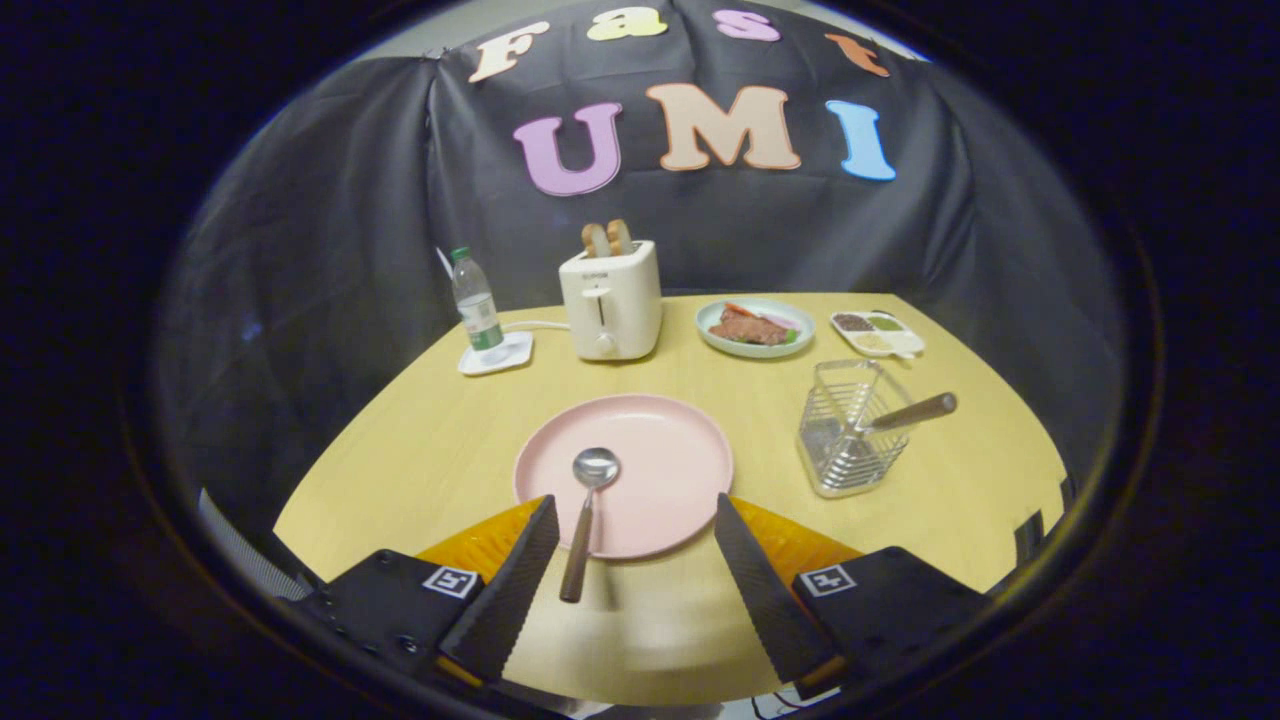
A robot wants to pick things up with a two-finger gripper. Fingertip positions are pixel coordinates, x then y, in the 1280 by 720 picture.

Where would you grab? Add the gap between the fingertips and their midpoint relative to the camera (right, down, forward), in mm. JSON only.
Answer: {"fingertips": [[568, 540], [609, 540]], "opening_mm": 33, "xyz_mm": [-46, 150, 222]}

